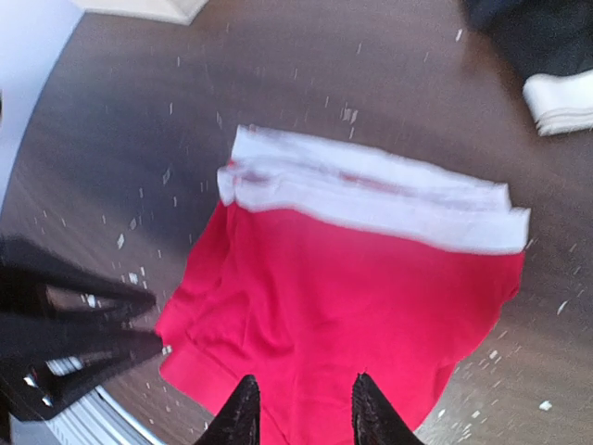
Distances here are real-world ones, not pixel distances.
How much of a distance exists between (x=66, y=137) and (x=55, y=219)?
106 millimetres

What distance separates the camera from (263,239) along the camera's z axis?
0.672 feet

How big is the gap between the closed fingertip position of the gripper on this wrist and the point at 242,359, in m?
0.119

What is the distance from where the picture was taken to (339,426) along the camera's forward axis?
16.5 cm

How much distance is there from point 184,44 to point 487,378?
383 millimetres

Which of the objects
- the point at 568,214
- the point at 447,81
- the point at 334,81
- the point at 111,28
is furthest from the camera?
the point at 111,28

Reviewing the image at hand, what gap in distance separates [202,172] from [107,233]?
0.123 m

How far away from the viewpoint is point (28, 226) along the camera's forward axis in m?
0.327

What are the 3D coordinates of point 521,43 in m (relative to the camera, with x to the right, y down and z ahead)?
(0.157, -0.126, 0.160)

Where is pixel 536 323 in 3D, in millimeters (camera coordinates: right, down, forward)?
(149, 65, 153)

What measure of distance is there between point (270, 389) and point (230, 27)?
0.306 m

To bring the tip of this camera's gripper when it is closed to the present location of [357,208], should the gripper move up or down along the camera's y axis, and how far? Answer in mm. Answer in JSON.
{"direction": "up", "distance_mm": 62}

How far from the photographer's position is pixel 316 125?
214mm

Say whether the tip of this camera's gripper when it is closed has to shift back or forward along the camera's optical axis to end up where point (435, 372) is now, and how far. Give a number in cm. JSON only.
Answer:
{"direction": "forward", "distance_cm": 6.2}

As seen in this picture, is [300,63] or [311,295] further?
[300,63]

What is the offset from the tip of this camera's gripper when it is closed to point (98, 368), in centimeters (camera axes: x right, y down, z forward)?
(-9.6, 1.4, 2.2)

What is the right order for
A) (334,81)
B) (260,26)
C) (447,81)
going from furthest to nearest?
1. (260,26)
2. (334,81)
3. (447,81)

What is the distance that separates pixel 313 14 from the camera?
0.754 feet

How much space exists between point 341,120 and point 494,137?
106 millimetres

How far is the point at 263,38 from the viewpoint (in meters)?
0.241

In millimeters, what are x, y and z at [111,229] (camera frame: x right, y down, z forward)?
(-181, 9, 264)

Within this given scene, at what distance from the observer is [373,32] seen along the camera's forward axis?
0.693 feet

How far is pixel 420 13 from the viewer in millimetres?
202

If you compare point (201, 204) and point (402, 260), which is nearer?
point (402, 260)

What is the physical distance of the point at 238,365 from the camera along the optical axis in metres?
0.196

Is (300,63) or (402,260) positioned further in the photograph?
(300,63)

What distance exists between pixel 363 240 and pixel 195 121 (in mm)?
171
